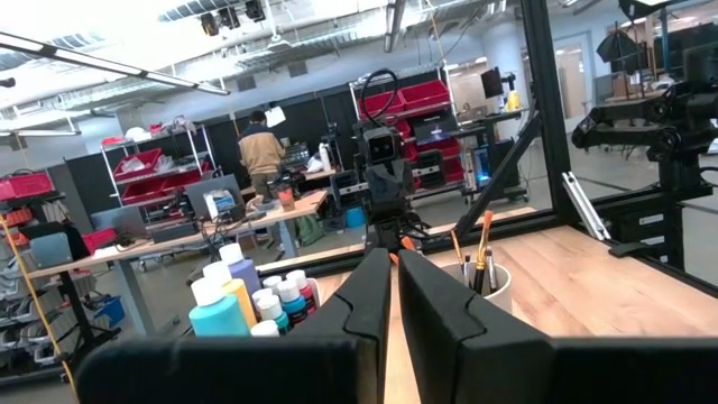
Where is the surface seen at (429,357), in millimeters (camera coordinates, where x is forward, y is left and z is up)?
(76, -14, -32)

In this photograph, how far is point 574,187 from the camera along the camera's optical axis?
70.1 centimetres

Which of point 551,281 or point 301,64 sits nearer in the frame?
point 551,281

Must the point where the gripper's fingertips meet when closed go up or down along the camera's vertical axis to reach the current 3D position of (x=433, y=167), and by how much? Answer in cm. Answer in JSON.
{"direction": "up", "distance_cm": 8.2}

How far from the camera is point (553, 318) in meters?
0.45

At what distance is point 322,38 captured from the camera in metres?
4.53

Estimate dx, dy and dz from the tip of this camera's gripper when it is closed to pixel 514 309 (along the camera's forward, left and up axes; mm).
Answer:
(380, -196, -121)

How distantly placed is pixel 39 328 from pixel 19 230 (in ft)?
2.17

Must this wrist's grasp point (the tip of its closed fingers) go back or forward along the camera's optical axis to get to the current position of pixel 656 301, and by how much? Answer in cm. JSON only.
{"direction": "forward", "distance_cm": 32.3}

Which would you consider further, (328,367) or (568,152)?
(568,152)

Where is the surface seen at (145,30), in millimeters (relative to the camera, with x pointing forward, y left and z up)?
(3748, 2259, 1818)

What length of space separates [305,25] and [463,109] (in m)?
2.18

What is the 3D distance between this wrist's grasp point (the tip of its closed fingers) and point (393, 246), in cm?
66.3

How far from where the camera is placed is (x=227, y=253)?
497 mm

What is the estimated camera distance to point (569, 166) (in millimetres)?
722

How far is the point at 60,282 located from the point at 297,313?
9.471 ft

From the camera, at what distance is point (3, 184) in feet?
7.49

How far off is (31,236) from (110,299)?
0.94 meters

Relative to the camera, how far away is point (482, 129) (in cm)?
411.6

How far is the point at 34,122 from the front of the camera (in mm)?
4507

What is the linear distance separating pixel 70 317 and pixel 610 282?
3.20m

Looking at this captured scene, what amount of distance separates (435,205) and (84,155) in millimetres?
4545

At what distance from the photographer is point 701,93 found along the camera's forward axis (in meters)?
0.69

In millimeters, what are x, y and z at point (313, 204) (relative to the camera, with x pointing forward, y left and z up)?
(2256, 300, 3)

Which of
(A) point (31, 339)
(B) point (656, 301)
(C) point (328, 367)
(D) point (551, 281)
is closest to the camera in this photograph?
(C) point (328, 367)

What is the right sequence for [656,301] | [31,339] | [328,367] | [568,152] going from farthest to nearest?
1. [31,339]
2. [568,152]
3. [656,301]
4. [328,367]
